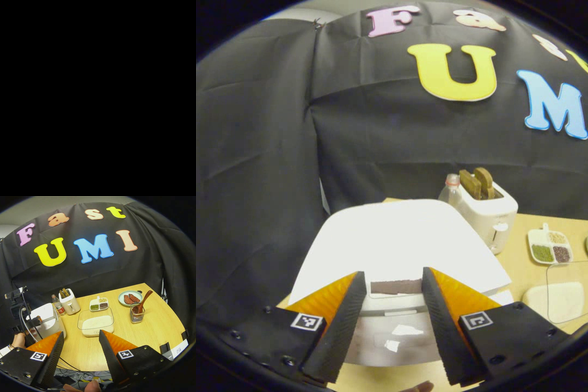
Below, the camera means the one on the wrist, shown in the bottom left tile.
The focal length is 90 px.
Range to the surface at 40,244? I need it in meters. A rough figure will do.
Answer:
0.62 meters
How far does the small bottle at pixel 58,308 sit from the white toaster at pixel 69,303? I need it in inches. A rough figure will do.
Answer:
4 inches
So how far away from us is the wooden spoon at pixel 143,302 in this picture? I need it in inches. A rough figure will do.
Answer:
18 inches
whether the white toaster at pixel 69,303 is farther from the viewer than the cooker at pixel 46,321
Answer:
yes
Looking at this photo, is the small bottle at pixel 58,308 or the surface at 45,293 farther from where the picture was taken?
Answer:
the surface at 45,293
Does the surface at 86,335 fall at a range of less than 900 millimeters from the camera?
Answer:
yes
